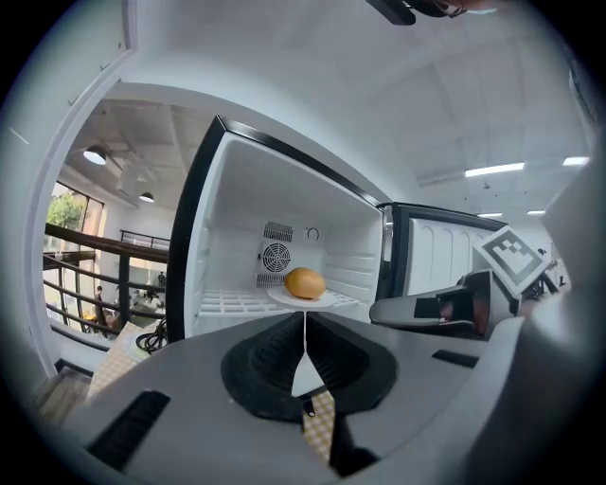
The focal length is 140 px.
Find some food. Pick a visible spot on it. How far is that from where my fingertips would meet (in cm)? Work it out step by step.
Where the fingertips would meet: at (314, 309), depth ≈ 11.0 cm
Food: at (305, 283), depth ≈ 28.7 cm
Ahead = object depth − fingertip depth = 28.7 − 11.0 = 17.7 cm
Right of the fingertips ≈ -0.7 cm
Down from the fingertips ≈ 3.0 cm
Straight-line distance = √(ahead² + right² + down²) = √(17.7² + (-0.7)² + 3.0²) = 18.0 cm
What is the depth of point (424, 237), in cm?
29.0
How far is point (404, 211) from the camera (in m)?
0.302
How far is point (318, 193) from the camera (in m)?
0.277
